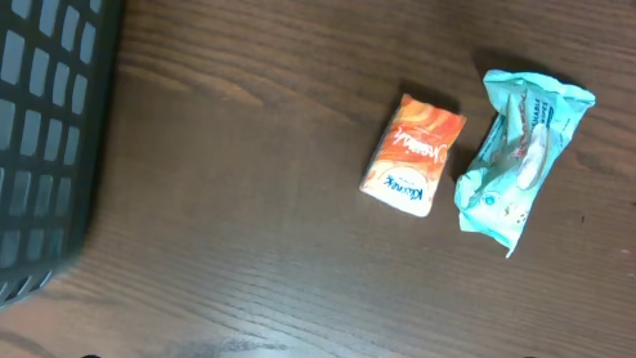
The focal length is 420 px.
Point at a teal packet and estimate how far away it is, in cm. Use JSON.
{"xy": [540, 104], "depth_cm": 26.9}
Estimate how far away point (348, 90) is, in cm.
32.2
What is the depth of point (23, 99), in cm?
23.1
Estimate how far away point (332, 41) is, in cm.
32.3
